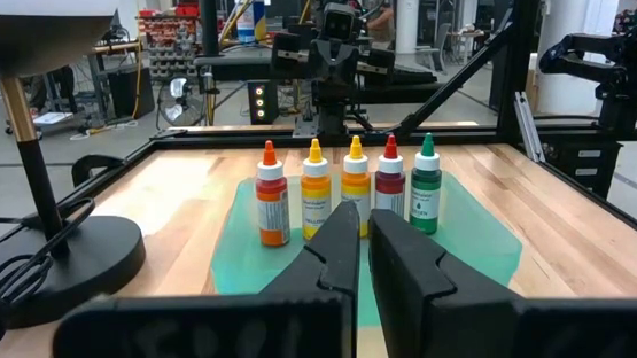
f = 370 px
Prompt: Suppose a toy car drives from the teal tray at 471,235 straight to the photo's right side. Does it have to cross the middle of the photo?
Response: no

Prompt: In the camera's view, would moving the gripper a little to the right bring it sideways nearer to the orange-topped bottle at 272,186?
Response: no

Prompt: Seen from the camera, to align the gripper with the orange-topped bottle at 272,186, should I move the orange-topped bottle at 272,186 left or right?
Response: right

